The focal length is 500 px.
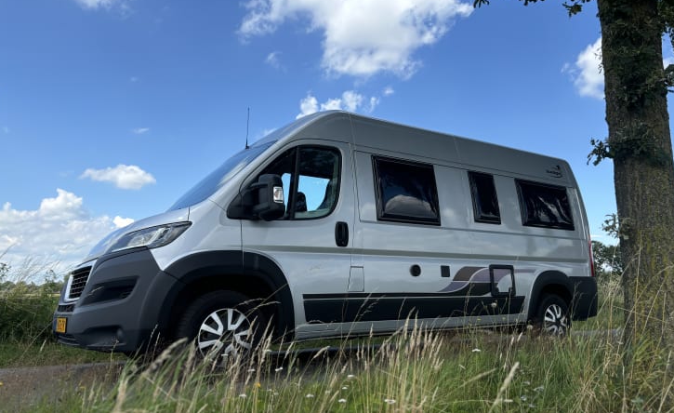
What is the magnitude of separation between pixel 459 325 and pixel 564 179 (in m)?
3.02

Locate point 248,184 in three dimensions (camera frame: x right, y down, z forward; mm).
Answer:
(-755, -187, 4261)

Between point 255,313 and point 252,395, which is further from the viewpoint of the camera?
point 255,313

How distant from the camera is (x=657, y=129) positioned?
13.2 feet

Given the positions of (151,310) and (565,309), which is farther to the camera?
(565,309)

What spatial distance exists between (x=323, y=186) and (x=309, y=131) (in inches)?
21.1

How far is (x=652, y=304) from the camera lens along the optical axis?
12.1 feet

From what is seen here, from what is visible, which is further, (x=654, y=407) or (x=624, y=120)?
(x=624, y=120)

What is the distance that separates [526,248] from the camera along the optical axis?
6144mm

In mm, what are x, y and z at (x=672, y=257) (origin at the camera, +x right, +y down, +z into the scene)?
(2609, 394, 3849)

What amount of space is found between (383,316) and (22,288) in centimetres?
514

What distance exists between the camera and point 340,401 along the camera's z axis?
8.34 ft

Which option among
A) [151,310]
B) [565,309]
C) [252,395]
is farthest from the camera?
[565,309]

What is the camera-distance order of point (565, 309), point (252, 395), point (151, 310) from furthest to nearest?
1. point (565, 309)
2. point (151, 310)
3. point (252, 395)

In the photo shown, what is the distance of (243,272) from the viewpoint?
4.06 m

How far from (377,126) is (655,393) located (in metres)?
3.32

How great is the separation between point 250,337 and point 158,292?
81cm

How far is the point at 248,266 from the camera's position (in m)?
4.08

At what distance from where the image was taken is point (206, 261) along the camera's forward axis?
392 cm

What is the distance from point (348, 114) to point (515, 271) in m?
2.82

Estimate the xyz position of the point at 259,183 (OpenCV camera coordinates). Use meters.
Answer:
(-0.62, -0.18, 4.03)

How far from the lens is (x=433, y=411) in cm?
269

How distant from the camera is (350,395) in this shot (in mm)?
2972
